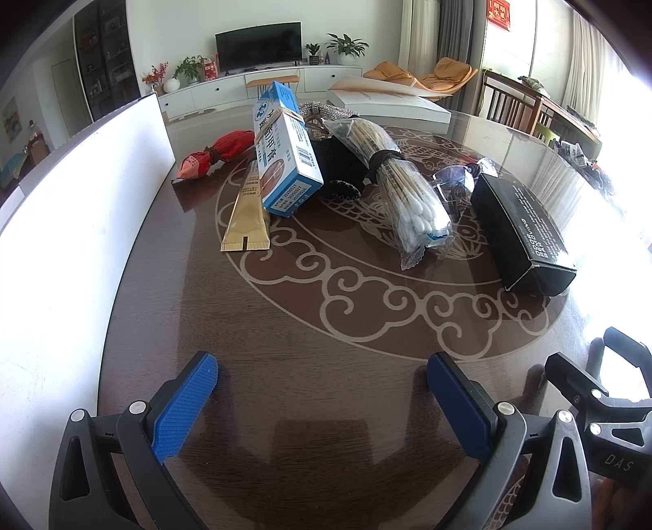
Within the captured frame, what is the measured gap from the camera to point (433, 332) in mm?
123

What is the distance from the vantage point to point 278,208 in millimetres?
164

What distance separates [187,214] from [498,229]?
9.66 inches

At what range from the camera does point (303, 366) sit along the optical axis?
115 mm

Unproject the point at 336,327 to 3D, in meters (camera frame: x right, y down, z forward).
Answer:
(0.009, 0.023, 0.127)

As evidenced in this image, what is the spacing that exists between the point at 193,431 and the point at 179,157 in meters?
0.315

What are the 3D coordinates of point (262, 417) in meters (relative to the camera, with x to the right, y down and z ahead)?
(-0.026, 0.061, 0.101)

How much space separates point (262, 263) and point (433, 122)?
1.327ft

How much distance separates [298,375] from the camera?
0.369 feet

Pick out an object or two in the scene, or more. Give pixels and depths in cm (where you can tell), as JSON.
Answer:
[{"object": "gold tube", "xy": [247, 216], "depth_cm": 16.6}, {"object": "white bin wall", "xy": [81, 211]}, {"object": "blue-and-white box", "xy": [287, 155], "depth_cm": 14.5}, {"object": "dark pouch", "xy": [338, 159], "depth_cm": 17.0}, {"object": "dark patterned table", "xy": [285, 326], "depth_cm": 12.8}, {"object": "black box", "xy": [521, 228], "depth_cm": 12.5}]

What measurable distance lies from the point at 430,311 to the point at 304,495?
0.374 ft

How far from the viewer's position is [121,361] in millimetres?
112

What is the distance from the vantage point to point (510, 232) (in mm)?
130

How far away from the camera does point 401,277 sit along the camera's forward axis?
0.475 feet

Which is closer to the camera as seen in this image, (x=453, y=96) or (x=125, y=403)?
(x=125, y=403)

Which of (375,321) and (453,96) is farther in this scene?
(453,96)

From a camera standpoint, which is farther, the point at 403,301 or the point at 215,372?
the point at 403,301

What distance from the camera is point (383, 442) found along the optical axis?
0.303 ft
